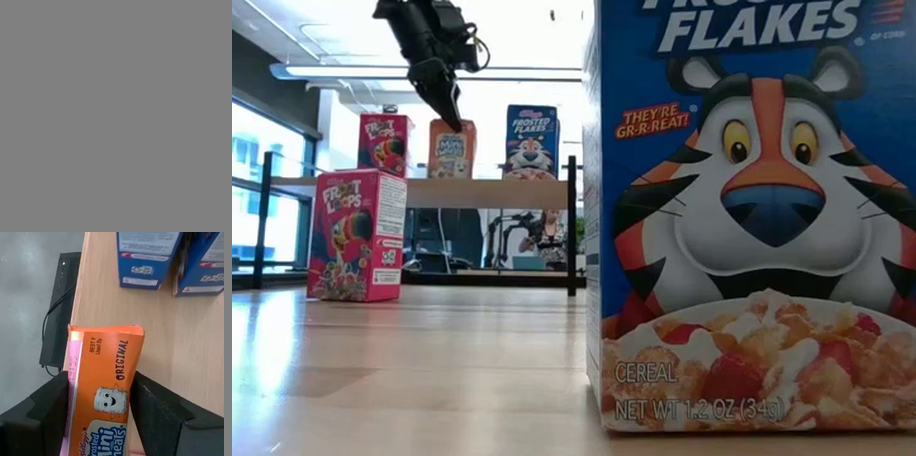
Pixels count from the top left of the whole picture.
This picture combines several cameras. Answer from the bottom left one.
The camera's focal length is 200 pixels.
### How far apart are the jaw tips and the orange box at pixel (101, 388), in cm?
2.3cm.

